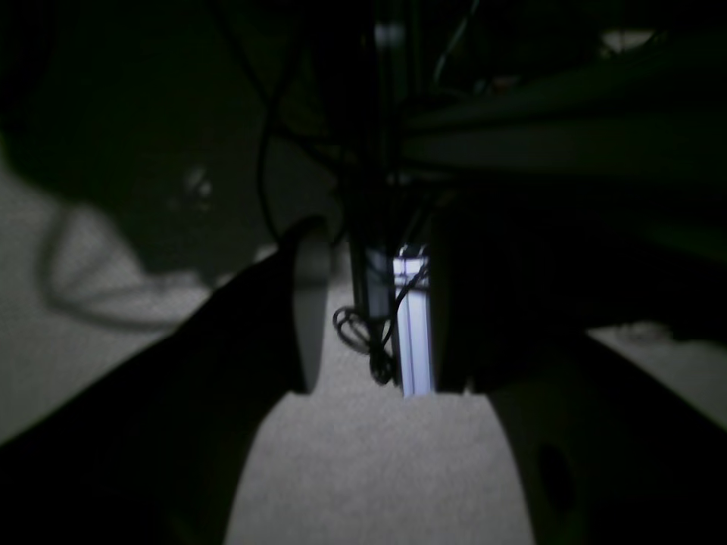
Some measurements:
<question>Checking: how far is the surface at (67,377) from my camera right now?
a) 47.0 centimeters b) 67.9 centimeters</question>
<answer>b</answer>
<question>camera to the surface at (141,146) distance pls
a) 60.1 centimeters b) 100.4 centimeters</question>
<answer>a</answer>
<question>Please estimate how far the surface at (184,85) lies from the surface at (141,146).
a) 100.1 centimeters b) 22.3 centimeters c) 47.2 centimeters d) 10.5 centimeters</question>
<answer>d</answer>
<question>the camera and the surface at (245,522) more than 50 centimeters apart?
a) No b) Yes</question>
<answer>b</answer>
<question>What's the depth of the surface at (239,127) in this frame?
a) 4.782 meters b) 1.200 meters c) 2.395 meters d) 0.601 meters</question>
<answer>d</answer>
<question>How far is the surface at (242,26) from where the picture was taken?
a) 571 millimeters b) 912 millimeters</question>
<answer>a</answer>
